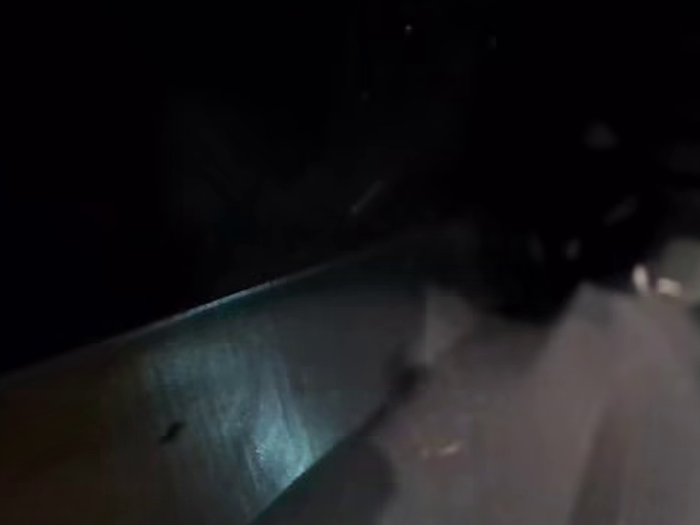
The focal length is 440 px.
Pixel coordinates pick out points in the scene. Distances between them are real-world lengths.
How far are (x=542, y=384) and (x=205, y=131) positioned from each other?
74 millimetres

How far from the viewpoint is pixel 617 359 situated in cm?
8.8

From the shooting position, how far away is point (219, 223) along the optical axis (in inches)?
3.03

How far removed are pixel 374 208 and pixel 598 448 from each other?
62mm

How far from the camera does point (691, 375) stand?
3.62 inches

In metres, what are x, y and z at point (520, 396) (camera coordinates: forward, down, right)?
(0.076, 0.024, 0.031)

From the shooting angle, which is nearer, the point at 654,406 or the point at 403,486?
the point at 403,486

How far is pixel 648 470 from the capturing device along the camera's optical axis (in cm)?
7.4

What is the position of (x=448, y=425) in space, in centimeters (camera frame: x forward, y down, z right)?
(6.9, 2.6, 1.6)

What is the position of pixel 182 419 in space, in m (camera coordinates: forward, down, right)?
(0.059, 0.021, -0.022)

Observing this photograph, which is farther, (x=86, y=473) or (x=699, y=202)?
(x=699, y=202)

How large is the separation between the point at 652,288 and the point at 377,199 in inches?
2.61

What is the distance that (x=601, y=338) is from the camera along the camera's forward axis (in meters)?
0.091

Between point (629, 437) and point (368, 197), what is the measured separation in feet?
0.224

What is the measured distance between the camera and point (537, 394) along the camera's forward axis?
0.254 feet

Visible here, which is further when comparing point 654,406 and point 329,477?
point 654,406

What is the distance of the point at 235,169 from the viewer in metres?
0.079

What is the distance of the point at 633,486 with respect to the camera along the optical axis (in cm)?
7.1

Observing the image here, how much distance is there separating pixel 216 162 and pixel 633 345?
0.306 feet

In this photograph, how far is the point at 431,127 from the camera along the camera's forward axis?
0.096 m

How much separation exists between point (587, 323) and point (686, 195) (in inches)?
1.25
